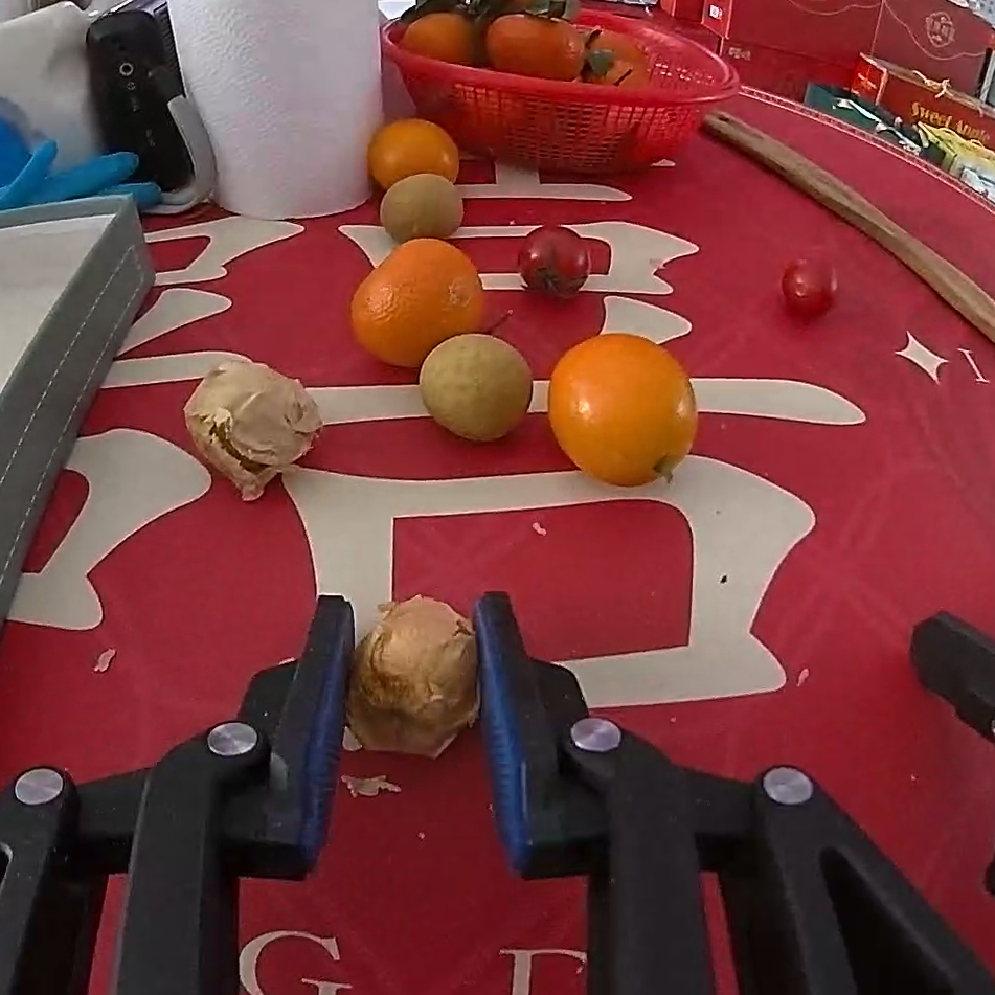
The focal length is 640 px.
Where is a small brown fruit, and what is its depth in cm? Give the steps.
Location: (474, 380)
Endpoints: (421, 388), (532, 388)
Span in pixels = 532 - 421 = 111 px
Actual span ≈ 2.6 cm
Depth = focal length · actual span / span in pixels = 640 · 2.6 / 111 = 15.0 cm
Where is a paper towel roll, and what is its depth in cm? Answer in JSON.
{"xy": [276, 40], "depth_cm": 18.1}
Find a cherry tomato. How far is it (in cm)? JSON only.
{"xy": [549, 257], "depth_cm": 18.3}
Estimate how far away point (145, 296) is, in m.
0.20
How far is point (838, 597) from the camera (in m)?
0.13
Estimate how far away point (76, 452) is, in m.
0.16
